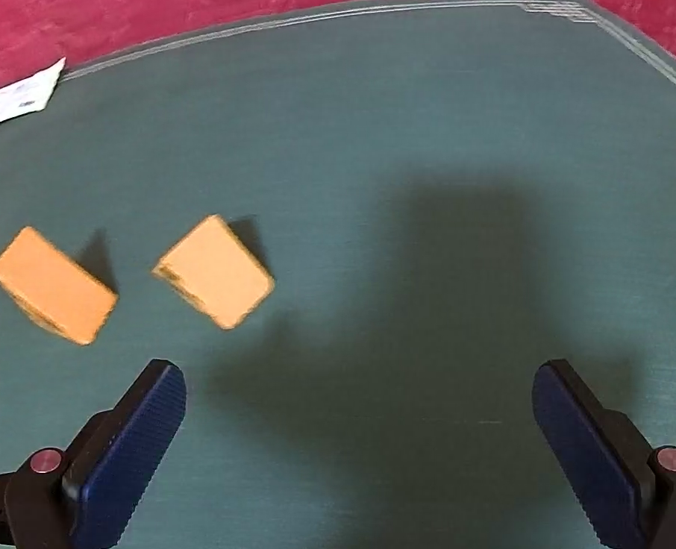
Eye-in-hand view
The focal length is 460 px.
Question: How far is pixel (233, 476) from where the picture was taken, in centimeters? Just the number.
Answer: 15.1

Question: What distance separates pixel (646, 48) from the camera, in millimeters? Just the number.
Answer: 338

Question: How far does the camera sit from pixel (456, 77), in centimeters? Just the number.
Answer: 31.1

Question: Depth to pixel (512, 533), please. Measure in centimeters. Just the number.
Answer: 12.6

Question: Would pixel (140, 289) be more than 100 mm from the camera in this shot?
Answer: Yes.

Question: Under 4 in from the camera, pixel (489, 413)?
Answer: No.

